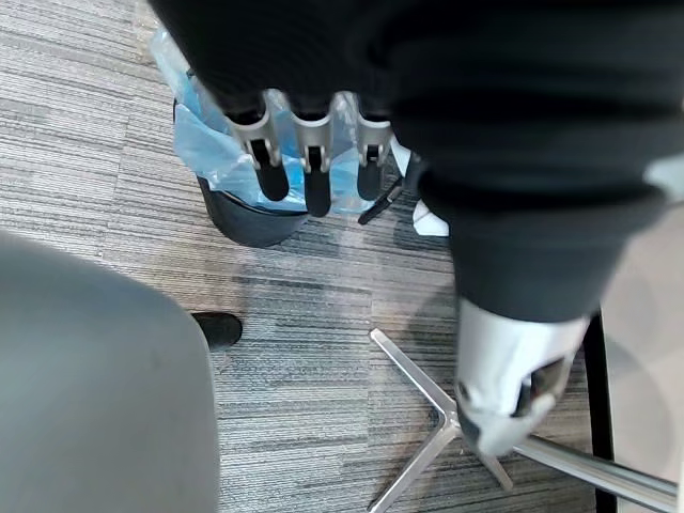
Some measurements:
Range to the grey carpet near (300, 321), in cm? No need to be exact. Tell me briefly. The estimated depth of the grey carpet near (300, 321) from the camera is 61 centimeters.
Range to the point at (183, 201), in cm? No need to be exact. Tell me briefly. The estimated depth of the point at (183, 201) from the camera is 56 centimeters.
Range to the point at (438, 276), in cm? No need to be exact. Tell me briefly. The estimated depth of the point at (438, 276) from the camera is 74 centimeters.
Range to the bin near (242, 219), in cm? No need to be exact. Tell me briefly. The estimated depth of the bin near (242, 219) from the camera is 45 centimeters.
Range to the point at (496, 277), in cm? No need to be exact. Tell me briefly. The estimated depth of the point at (496, 277) from the camera is 6 centimeters.
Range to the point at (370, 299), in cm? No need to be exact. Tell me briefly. The estimated depth of the point at (370, 299) from the camera is 67 centimeters.
